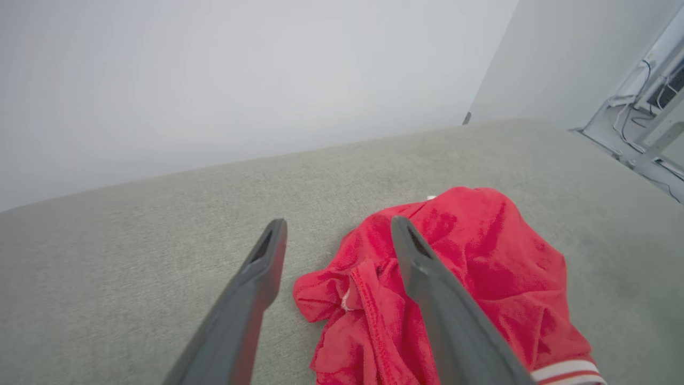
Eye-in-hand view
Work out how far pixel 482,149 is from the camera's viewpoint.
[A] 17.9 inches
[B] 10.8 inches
[A]
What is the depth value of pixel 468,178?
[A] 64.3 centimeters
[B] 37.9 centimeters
[B]
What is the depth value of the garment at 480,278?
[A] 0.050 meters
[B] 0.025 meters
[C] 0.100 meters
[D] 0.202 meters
[D]
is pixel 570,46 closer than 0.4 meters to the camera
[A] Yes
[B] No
[B]
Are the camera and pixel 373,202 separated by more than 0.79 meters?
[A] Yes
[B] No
[B]
